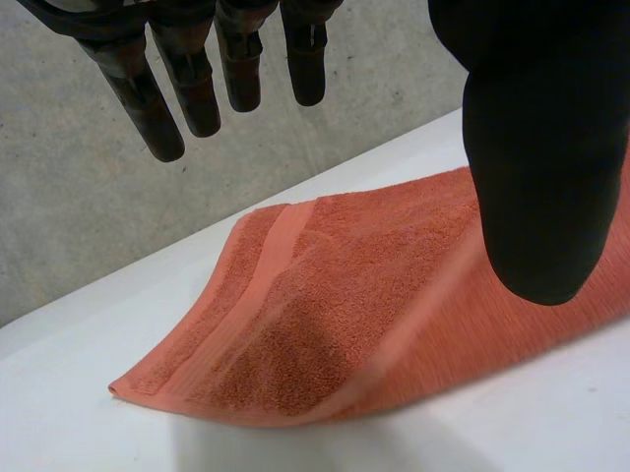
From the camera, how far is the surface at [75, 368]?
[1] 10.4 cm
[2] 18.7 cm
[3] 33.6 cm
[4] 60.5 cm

3

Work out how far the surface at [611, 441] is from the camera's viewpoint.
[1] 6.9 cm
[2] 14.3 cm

2

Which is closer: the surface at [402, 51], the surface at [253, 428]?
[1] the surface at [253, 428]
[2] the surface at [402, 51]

1

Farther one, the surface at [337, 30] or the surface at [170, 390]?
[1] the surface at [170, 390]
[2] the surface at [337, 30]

2

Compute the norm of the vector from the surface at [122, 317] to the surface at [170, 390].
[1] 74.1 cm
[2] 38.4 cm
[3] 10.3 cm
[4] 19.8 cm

4

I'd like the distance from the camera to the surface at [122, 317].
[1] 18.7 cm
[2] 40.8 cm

2

